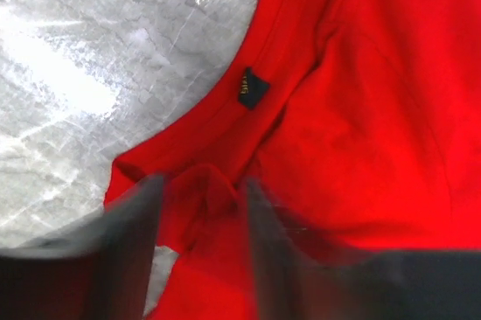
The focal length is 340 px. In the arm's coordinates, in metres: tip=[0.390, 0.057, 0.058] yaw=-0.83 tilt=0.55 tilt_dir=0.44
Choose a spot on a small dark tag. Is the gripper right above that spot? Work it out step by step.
Small dark tag: at (254, 87)
Where the gripper would land: (194, 149)
Offset right in the picture ~ 0.032 m
Offset up in the picture ~ 0.033 m
Picture right, in the arm's axes = (cos(yaw), sin(yaw)) = (cos(-0.83), sin(-0.83)) = (0.675, -0.738)
Picture up, in the arm's axes = (-sin(yaw), cos(yaw)) = (0.738, 0.675)
Move = offset right * picture right + offset up * picture up = 0.032 * (0.675, -0.738) + 0.033 * (0.738, 0.675) = (0.046, -0.001) m
Target = tip + move = (0.390, 0.057) + (0.046, -0.001) = (0.436, 0.056) m
Length of the move = sqrt(0.046**2 + (-0.001)**2) = 0.046 m
Lined up (within 0.02 m)? 0.046 >= 0.02, so no
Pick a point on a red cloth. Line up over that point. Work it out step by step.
Red cloth: at (371, 135)
Where the gripper would land: (194, 149)
Offset right in the picture ~ 0.099 m
Offset up in the picture ~ 0.006 m
Picture right, in the arm's axes = (cos(yaw), sin(yaw)) = (cos(-0.83), sin(-0.83)) = (0.675, -0.738)
Picture up, in the arm's axes = (-sin(yaw), cos(yaw)) = (0.738, 0.675)
Move = offset right * picture right + offset up * picture up = 0.099 * (0.675, -0.738) + 0.006 * (0.738, 0.675) = (0.071, -0.069) m
Target = tip + move = (0.390, 0.057) + (0.071, -0.069) = (0.461, -0.012) m
Length of the move = sqrt(0.071**2 + (-0.069)**2) = 0.099 m
Already lined up (within 0.02 m)? 0.099 >= 0.02, so no
